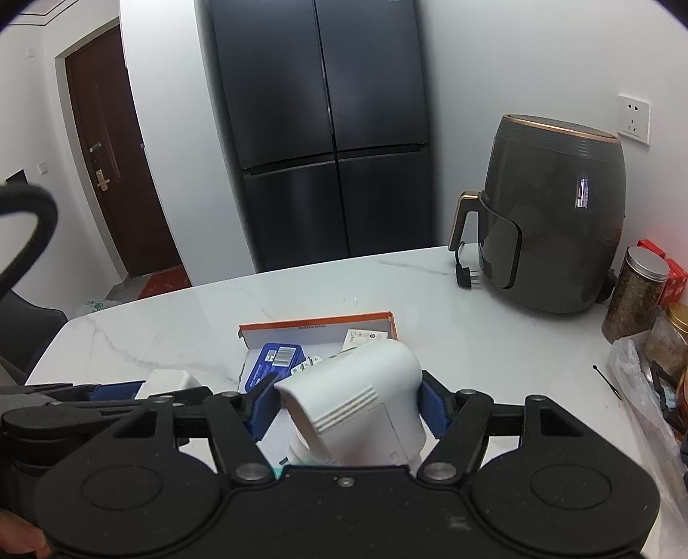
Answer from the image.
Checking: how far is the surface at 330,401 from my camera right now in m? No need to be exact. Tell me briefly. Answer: 0.1 m or so.
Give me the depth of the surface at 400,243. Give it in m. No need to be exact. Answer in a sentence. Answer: The camera is 1.5 m from the surface at 400,243.
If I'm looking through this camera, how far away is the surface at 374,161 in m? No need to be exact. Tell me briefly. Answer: Around 1.3 m.
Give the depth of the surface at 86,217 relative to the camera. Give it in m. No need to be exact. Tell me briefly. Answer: Somewhere near 1.8 m.
